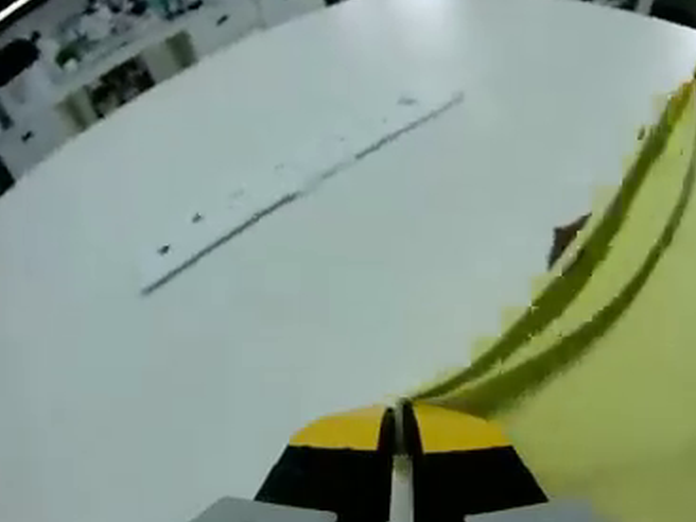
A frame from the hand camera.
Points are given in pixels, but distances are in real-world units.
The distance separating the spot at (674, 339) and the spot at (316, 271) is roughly 7 inches.
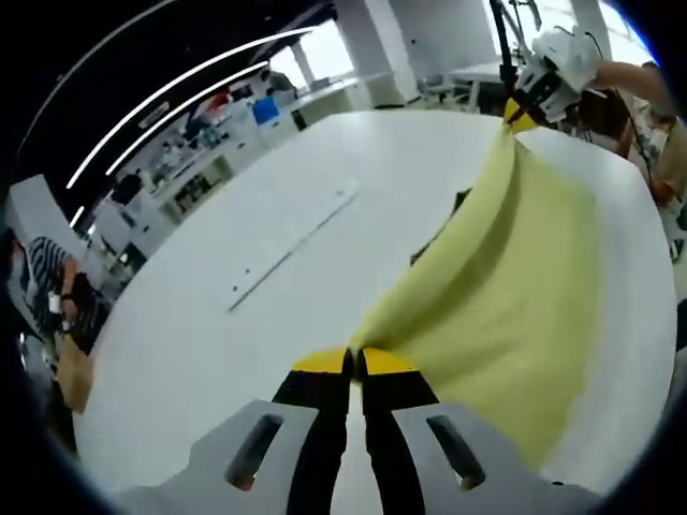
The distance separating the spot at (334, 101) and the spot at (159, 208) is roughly 93 inches.
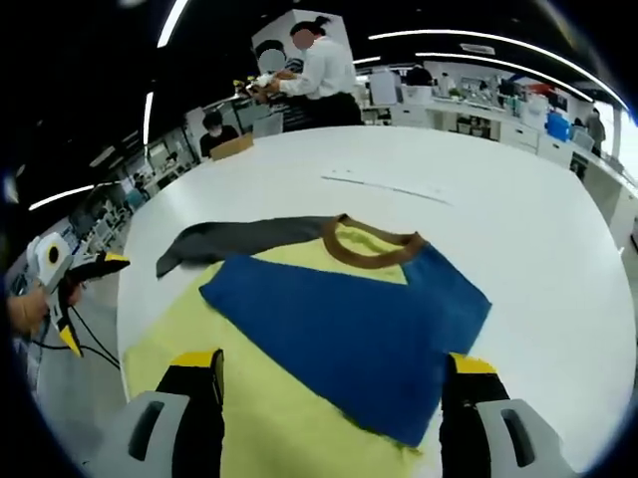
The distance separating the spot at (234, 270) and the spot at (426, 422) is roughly 11 inches.
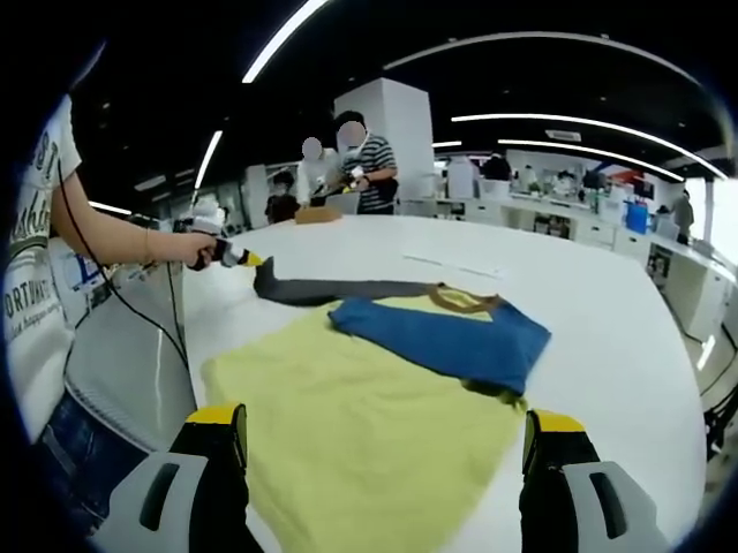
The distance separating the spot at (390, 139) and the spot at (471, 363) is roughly 120 inches.
